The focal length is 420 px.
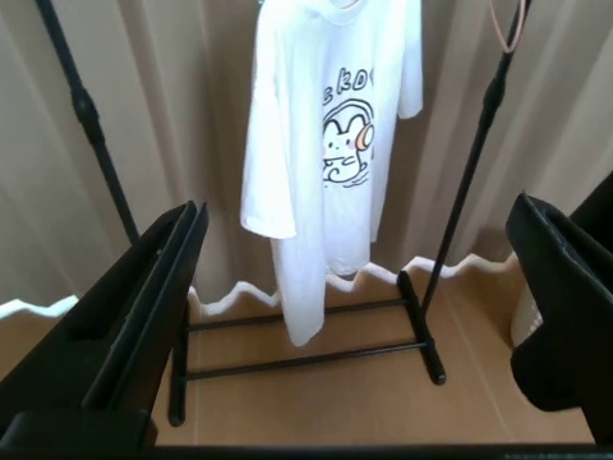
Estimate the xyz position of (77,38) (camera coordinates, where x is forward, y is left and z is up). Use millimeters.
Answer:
(801, 428, 357)

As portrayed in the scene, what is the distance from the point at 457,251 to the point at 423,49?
2.585ft

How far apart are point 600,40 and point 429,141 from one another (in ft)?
1.444

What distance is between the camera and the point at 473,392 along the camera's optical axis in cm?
121.0

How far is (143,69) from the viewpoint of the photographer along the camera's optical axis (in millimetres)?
849

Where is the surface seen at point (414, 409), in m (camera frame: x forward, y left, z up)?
(1.181, -0.308, -0.513)

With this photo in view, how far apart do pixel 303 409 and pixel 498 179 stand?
886 millimetres

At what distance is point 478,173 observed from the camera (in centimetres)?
119.0

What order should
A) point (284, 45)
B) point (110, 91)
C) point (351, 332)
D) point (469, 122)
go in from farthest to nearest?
1. point (351, 332)
2. point (469, 122)
3. point (110, 91)
4. point (284, 45)

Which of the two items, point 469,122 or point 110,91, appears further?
point 469,122

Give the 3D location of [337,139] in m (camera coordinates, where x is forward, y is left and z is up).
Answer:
(0.801, -0.060, 0.172)

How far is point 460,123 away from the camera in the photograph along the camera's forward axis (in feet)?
3.583

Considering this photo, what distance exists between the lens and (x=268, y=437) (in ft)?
3.727

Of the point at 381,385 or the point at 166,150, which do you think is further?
the point at 381,385

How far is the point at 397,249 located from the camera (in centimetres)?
139.3

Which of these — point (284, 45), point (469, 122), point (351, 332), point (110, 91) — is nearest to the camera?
point (284, 45)

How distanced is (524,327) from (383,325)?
1.390 ft

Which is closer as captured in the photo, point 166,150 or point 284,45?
point 284,45

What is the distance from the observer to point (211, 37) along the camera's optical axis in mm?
851

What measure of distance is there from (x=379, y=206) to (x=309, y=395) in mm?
582

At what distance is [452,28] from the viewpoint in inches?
34.03

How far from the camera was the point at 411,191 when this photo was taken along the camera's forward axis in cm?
119.7

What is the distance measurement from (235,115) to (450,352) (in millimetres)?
951
